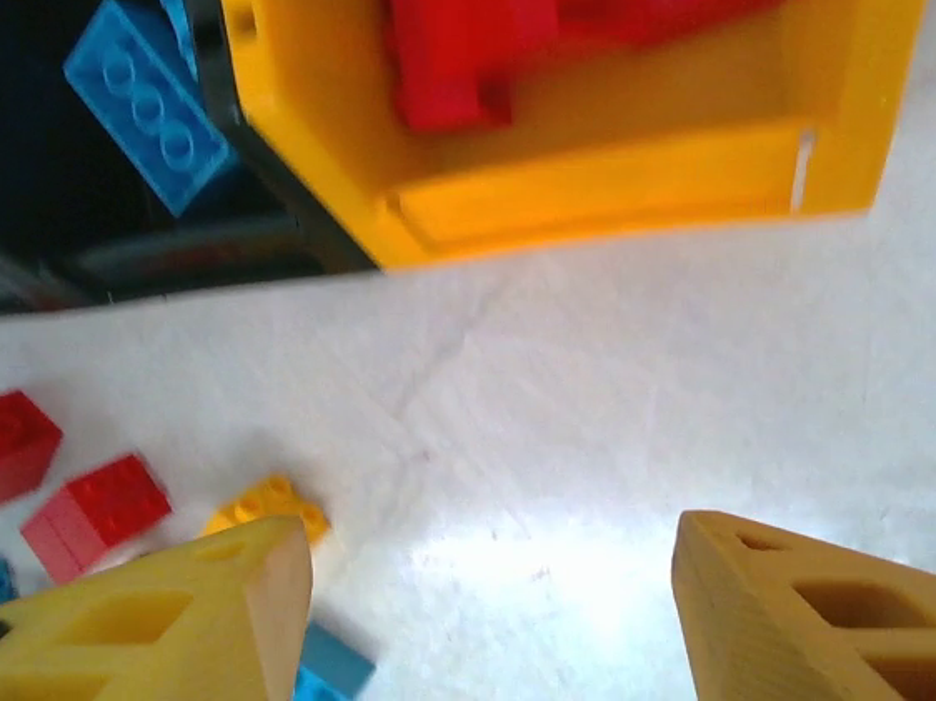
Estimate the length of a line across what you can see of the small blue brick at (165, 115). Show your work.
Physical span ≈ 6.6 cm
Endpoints: (92, 21), (215, 179)
Span in the image = sqrt((215 - 92)^2 + (179 - 21)^2) = 200 px
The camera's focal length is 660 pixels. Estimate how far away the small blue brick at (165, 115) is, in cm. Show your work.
Depth = focal length * physical span / span in the image = 660 * 6.6 / 200 = 21.8 cm
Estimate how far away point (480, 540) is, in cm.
22.3
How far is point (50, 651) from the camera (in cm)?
5.9
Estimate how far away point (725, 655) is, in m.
0.076
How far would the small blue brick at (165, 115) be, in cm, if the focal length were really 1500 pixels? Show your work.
Depth = focal length * physical span / span in the image = 1500 * 6.6 / 200 = 49.5 cm
